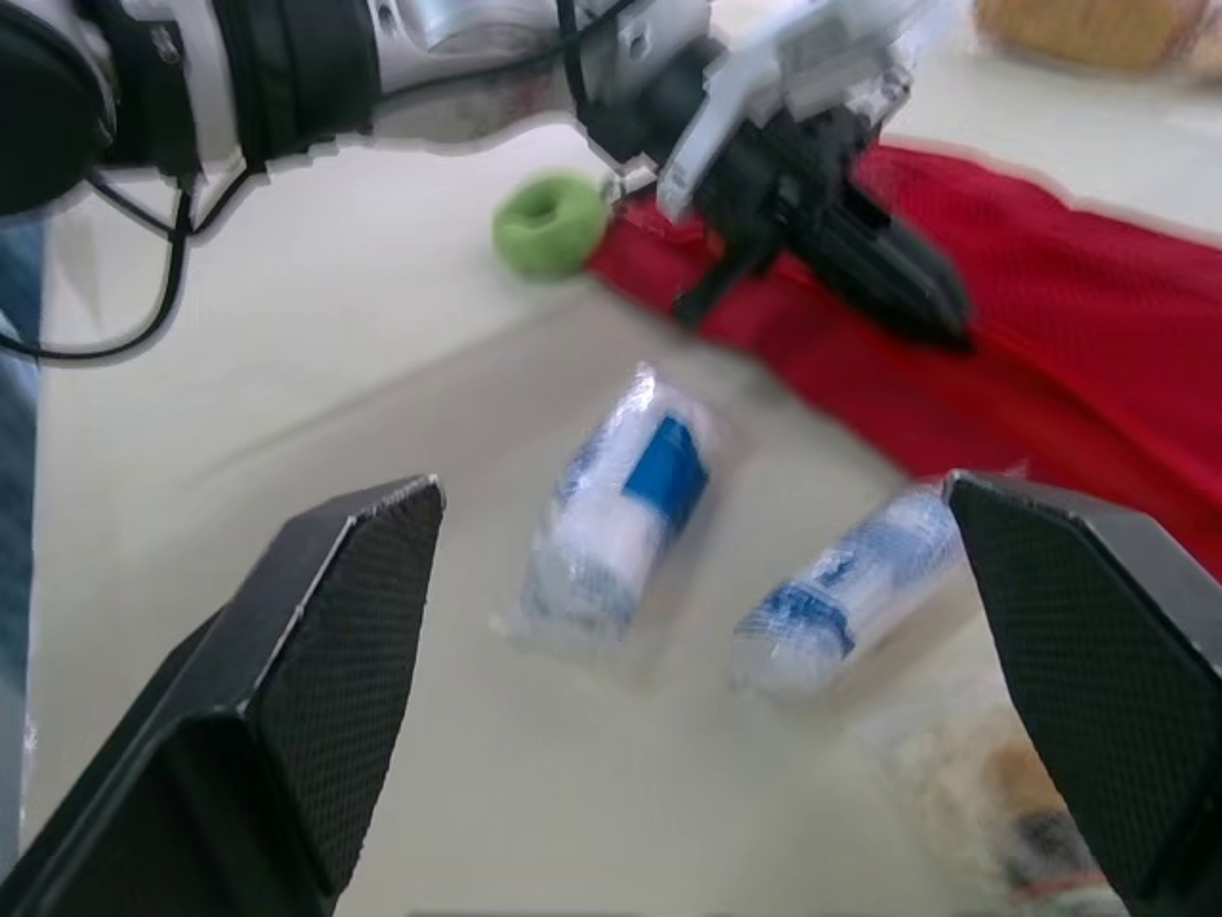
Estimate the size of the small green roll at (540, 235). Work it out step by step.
True size ~ 6.0 cm
Edges: (515, 274), (581, 175)
Size in pixels = sqrt((581 - 515)**2 + (274 - 175)**2) = 119 px
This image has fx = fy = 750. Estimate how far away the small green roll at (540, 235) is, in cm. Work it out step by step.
Depth = focal length * true size / size in pixels = 750 * 6.0 / 119 = 37.8 cm
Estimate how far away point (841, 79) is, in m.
0.22
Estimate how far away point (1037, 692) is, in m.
0.08
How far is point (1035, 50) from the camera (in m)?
0.45
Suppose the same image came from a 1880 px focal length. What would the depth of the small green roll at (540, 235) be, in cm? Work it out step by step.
Depth = focal length * true size / size in pixels = 1880 * 6.0 / 119 = 94.8 cm
